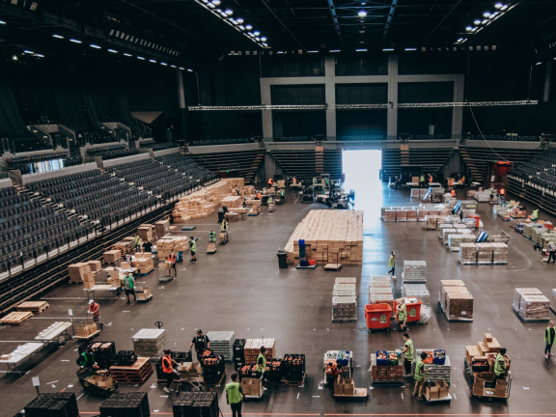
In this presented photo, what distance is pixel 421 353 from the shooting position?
942 centimetres

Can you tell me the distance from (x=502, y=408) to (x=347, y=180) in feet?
108

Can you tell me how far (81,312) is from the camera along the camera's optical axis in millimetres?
15445

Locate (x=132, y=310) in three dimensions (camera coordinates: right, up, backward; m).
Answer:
(-4.79, -3.50, -15.21)

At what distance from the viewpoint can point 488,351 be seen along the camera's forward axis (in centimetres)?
971

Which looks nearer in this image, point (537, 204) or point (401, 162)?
point (537, 204)

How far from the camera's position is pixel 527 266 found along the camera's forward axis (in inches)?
647

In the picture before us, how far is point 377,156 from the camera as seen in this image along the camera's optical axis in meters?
41.7

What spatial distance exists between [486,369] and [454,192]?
27043mm

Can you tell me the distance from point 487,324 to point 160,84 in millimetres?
36637

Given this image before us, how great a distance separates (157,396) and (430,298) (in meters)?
9.02

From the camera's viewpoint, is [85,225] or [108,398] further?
[85,225]

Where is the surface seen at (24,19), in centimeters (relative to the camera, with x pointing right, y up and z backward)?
(-1012, 776, -1883)

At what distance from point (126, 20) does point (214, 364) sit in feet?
73.2

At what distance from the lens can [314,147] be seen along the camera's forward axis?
133 feet

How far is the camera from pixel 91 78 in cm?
3731

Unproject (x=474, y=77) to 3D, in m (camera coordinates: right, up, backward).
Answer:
(19.47, 12.82, -38.29)

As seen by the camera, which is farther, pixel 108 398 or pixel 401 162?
pixel 401 162

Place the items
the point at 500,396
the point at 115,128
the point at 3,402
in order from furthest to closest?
the point at 115,128 > the point at 3,402 > the point at 500,396

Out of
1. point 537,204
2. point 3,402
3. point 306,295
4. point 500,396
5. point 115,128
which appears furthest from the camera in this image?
point 115,128

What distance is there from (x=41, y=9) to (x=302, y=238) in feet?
46.7

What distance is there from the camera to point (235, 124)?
44.3 metres

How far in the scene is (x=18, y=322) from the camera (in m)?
14.9
